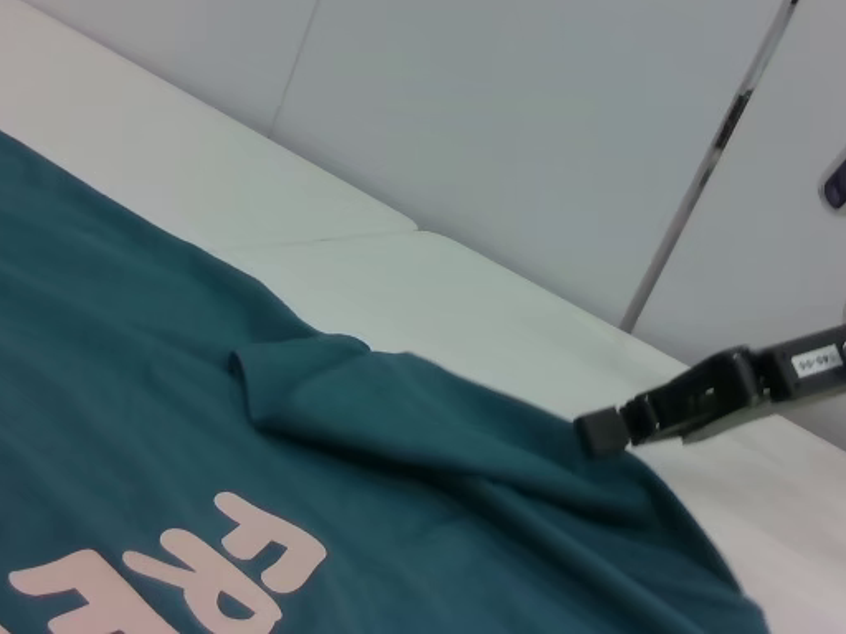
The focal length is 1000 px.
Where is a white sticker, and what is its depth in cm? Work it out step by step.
Pixel: (810, 362)
Edges: (795, 367), (837, 354)
Size in pixels = sqrt((837 - 795)^2 + (367 - 354)^2) = 44 px
Actual size: about 2.0 cm
Distance = focal length * actual size / size in pixels = 1000 * 2.0 / 44 = 45.5 cm
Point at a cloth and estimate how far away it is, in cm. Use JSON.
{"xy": [113, 443], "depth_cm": 37.4}
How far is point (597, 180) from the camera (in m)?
0.830
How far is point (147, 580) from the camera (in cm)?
31.4
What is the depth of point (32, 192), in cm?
58.1
